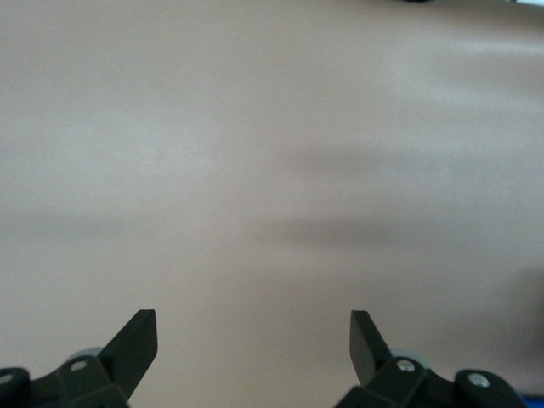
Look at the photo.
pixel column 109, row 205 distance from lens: 17 inches
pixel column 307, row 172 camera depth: 17 inches
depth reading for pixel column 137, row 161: 17 inches
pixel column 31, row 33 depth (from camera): 16 inches
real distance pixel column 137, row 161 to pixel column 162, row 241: 4 inches
